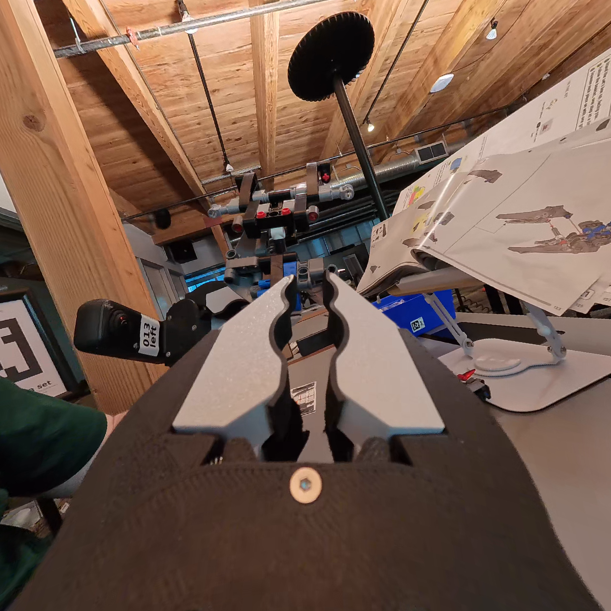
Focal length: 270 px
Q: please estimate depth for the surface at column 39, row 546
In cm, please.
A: 32.0 centimetres
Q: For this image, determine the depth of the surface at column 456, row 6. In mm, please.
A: 3009 millimetres
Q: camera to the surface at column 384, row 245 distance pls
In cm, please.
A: 58.7 centimetres
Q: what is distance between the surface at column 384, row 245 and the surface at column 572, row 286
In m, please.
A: 0.375 metres
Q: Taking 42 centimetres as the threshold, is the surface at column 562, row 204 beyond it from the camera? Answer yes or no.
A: no
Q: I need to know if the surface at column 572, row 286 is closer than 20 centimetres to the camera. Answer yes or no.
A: no
